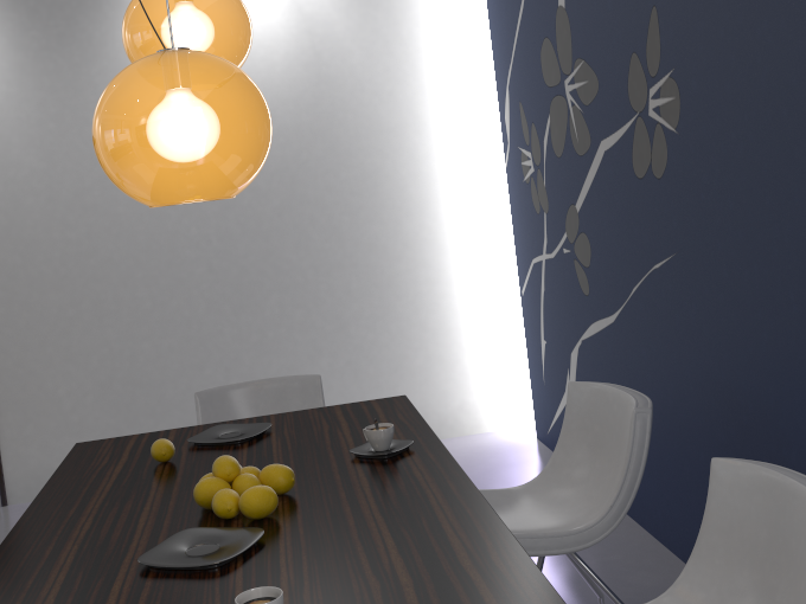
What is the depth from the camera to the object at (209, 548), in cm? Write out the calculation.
Opposite edges: (138, 560), (263, 530)
Physical size across the view ~ 27.5 cm
Size in pixels = sqrt((263 - 138)**2 + (560 - 530)**2) = 129 px
Focal length ~ 1050 px
Distance from the camera = focal length * physical size / size in pixels = 1050 * 27.5 / 129 = 223.8 cm
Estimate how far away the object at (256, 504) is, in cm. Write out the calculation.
Opposite edges: (238, 502), (278, 502)
Physical size across the view ~ 9.3 cm
Size in pixels = 278 - 238 = 40 px
Distance from the camera = focal length * physical size / size in pixels = 1050 * 9.3 / 40 = 244.1 cm
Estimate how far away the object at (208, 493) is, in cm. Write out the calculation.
Opposite edges: (220, 478), (197, 503)
Physical size across the view ~ 8.2 cm
Size in pixels = sqrt((220 - 197)**2 + (503 - 478)**2) = 34 px
Distance from the camera = focal length * physical size / size in pixels = 1050 * 8.2 / 34 = 253.2 cm
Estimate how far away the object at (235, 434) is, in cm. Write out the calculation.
Opposite edges: (190, 437), (268, 430)
Physical size across the view ~ 24.7 cm
Size in pixels = sqrt((268 - 190)**2 + (437 - 430)**2) = 78 px
Distance from the camera = focal length * physical size / size in pixels = 1050 * 24.7 / 78 = 332.5 cm
